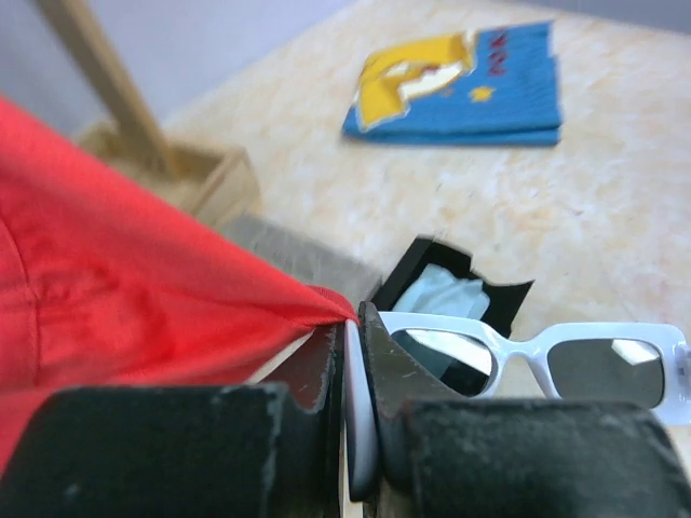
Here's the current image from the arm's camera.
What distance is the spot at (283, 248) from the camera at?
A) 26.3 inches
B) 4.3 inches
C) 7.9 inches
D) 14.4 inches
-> D)
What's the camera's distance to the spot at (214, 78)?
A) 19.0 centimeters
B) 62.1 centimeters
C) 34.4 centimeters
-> B)
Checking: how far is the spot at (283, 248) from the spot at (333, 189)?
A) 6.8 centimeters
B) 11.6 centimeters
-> B)
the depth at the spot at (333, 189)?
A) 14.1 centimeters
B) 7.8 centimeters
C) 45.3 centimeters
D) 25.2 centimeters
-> C)
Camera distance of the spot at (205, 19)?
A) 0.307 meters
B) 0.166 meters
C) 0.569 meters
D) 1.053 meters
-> C)
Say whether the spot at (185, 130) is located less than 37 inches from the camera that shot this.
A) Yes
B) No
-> A)
